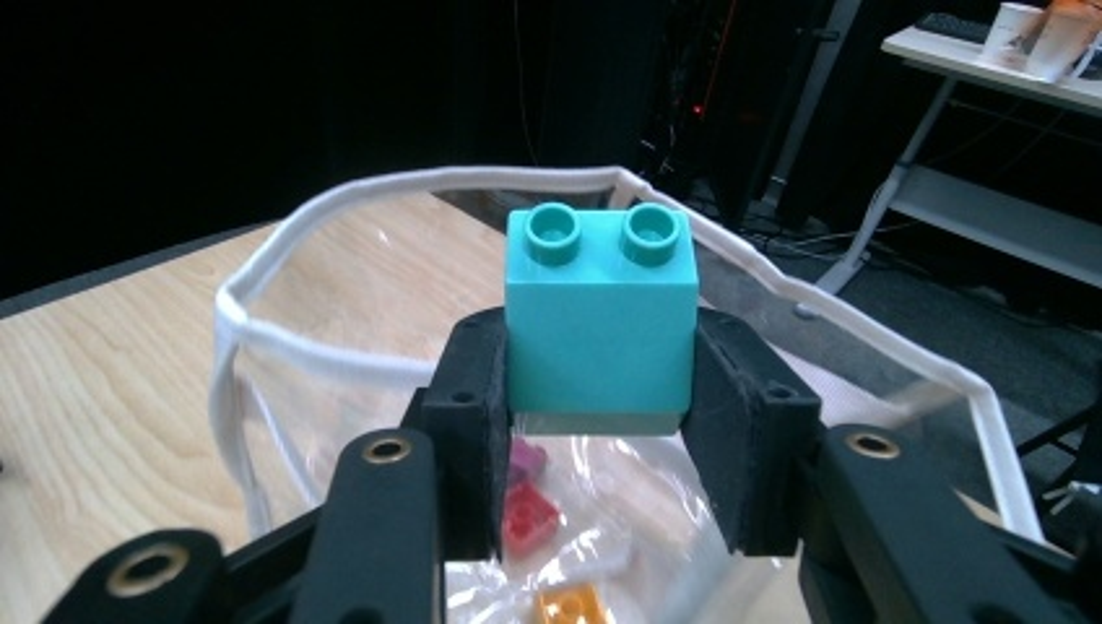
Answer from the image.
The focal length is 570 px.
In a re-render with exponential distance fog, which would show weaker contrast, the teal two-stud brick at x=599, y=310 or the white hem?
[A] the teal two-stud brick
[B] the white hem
B

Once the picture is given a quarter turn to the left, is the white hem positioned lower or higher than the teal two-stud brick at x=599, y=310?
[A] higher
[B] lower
B

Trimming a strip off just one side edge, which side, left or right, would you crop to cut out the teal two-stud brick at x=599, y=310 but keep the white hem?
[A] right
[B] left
A

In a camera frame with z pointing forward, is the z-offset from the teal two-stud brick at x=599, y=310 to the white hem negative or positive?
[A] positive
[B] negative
A

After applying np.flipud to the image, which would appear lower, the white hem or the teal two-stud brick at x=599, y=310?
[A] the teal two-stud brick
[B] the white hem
B

